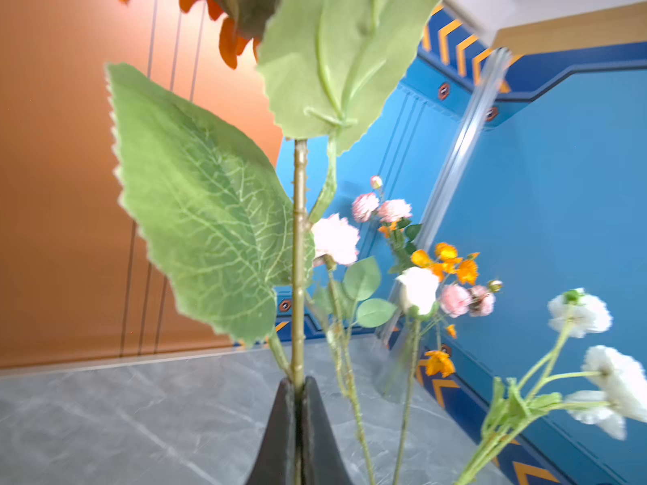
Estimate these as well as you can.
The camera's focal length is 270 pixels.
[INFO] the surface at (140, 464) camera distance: 17.2 inches.
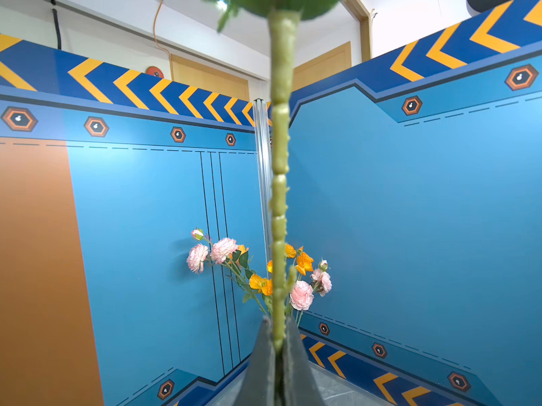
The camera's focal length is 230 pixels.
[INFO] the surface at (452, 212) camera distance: 21.4 inches.
